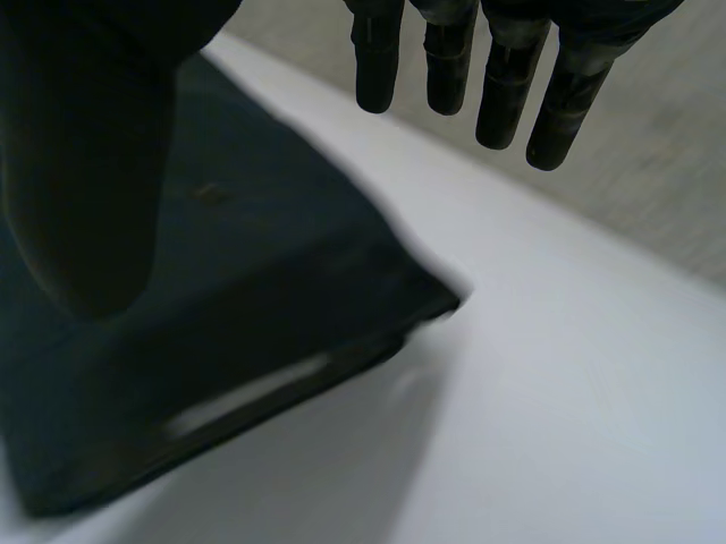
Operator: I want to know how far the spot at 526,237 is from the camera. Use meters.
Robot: Depth: 0.581 meters.
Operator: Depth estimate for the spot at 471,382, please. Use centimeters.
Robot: That's 40.0 centimeters.
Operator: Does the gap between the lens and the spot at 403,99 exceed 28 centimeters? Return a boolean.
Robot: true
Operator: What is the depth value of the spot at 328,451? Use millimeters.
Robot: The depth is 318 millimeters.
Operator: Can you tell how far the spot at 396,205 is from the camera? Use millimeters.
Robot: 535 millimeters from the camera.
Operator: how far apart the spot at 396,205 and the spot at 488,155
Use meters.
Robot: Approximately 0.224 meters.
